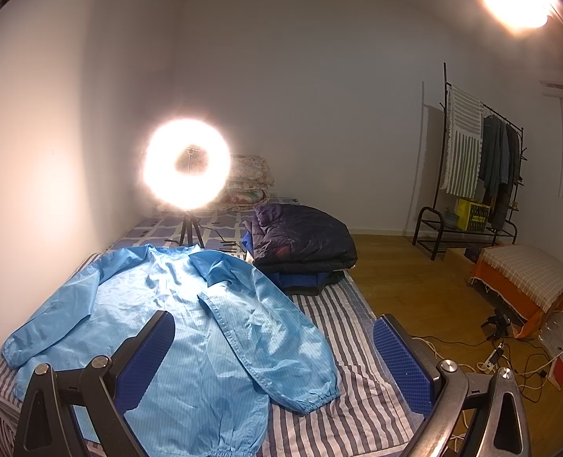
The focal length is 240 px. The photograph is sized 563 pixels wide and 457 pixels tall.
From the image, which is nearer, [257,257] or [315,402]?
[315,402]

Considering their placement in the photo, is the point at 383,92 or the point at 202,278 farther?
the point at 383,92

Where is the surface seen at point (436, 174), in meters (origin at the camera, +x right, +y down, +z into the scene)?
(1.759, -0.622, 2.230)

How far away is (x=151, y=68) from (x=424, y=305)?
88.00 inches

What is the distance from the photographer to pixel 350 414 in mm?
321

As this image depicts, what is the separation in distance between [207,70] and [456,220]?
269.0cm

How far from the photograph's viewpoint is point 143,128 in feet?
3.54

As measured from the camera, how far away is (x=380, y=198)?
2.27 m

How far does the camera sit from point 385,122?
1946 millimetres

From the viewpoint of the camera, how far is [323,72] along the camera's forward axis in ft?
5.57

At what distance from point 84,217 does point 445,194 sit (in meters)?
2.93

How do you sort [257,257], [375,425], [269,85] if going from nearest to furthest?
[375,425]
[257,257]
[269,85]

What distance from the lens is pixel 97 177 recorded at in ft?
2.33

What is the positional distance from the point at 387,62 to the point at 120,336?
2611 mm

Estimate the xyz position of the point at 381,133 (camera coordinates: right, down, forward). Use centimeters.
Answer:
(94.9, -90.4, 198.8)

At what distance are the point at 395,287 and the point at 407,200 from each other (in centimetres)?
124.4

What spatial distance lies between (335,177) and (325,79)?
2.978 ft

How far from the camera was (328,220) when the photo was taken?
0.73 meters

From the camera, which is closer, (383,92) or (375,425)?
(375,425)

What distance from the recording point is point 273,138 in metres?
1.90

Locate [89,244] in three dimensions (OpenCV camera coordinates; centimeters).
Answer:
(-71.8, 5.2, 67.9)

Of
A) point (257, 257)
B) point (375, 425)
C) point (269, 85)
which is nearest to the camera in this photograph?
point (375, 425)

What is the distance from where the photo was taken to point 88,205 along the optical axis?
667mm
